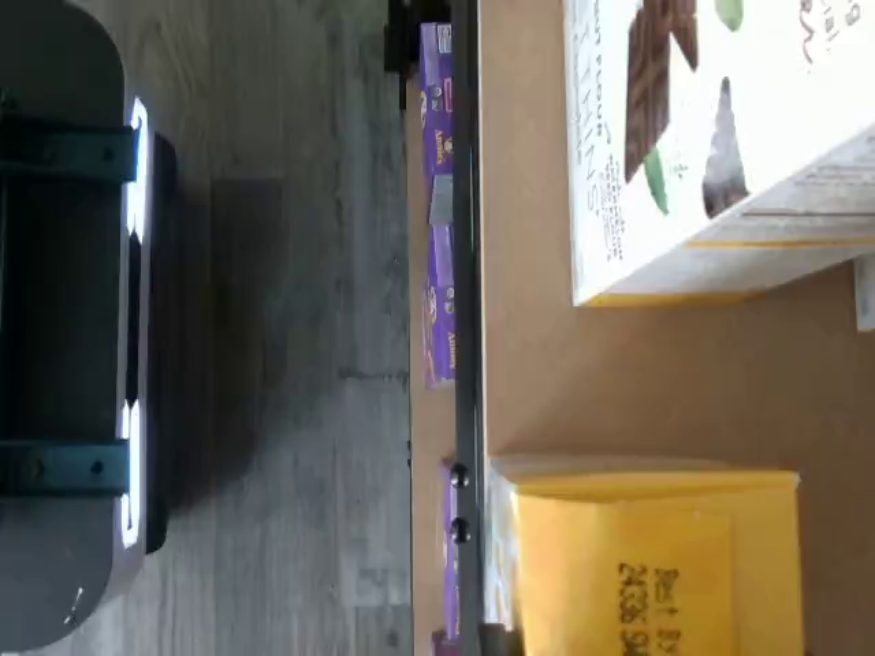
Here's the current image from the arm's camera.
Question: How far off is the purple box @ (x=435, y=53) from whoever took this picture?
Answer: 73.8 centimetres

